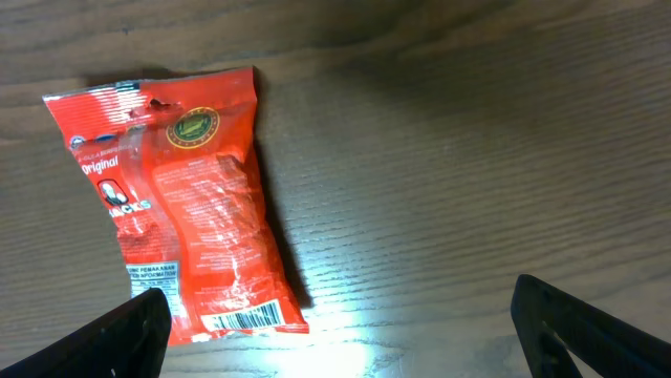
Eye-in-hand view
Were the printed barcode and the red stick packet at <157, 134> swapped, would the camera then see the red stick packet at <157, 134> to the right or left of the printed barcode?
right
If a caption for this image read 'the printed barcode is on the right, the red stick packet at <157, 134> is on the left', would the caption contain an error?
no
